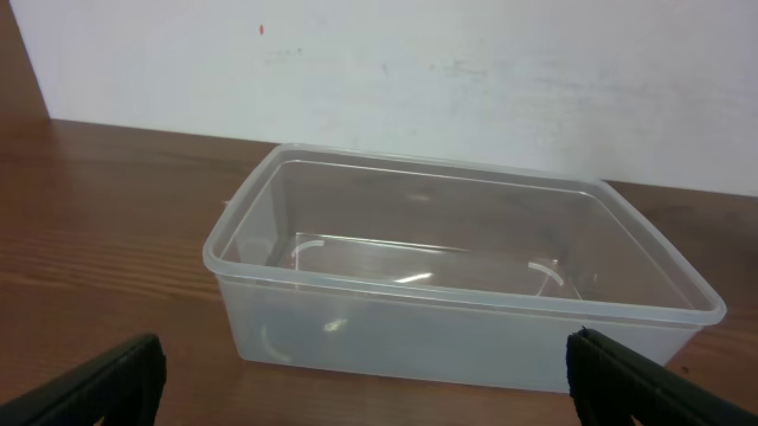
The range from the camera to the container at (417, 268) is 0.385 m.
